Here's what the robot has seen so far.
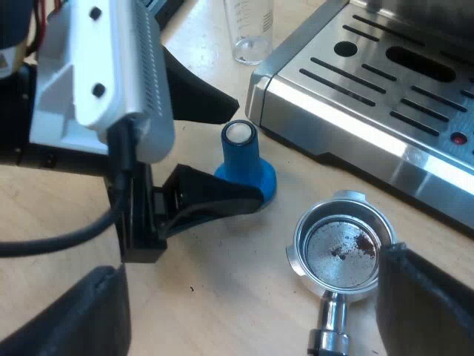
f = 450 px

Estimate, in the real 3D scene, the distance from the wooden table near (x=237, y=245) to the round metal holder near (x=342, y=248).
3.4 inches.

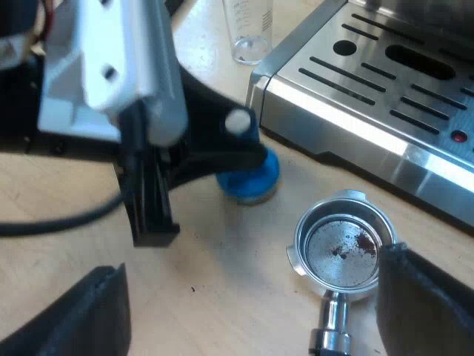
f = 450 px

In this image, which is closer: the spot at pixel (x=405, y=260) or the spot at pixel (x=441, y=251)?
The spot at pixel (x=405, y=260).

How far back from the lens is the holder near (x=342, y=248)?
11.2 inches.

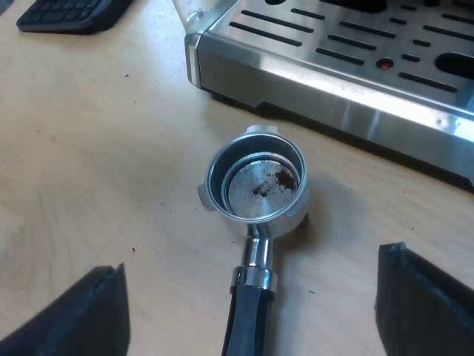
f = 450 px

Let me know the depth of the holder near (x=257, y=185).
10.9 inches.

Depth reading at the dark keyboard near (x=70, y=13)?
19.5 inches.

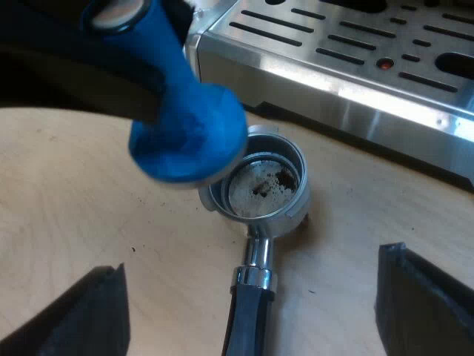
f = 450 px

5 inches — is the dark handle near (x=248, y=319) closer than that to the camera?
No.

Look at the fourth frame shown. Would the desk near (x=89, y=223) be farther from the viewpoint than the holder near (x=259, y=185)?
Yes.

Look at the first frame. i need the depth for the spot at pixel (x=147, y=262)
9.9 inches.

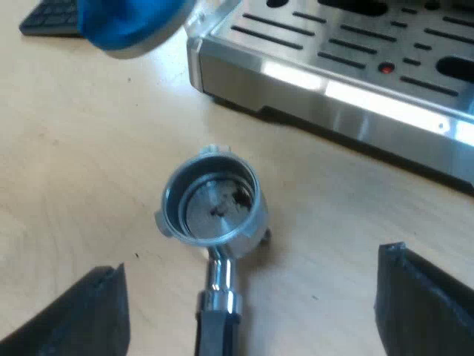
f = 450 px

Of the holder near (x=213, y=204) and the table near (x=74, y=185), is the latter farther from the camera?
Yes.

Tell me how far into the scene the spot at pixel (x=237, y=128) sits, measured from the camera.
14.7 inches.

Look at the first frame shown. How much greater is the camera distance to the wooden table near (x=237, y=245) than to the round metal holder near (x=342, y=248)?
2.2 inches.

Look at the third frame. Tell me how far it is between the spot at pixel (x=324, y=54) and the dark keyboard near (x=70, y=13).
12.5 inches.

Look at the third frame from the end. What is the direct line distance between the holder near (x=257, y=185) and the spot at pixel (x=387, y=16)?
6.2 inches.

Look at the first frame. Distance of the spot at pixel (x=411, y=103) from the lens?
13.1 inches.

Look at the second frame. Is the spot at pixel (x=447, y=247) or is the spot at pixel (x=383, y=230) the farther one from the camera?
The spot at pixel (x=447, y=247).

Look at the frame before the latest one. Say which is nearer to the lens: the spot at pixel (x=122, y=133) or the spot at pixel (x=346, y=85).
The spot at pixel (x=346, y=85).

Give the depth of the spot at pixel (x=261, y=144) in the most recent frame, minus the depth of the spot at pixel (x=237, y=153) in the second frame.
2.7 inches.

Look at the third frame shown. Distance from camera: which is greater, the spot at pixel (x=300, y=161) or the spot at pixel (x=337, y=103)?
The spot at pixel (x=337, y=103).

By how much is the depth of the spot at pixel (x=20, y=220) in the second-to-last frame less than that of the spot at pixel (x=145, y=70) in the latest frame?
3.2 inches.

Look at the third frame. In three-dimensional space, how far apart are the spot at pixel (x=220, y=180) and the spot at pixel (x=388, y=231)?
4.4 inches.

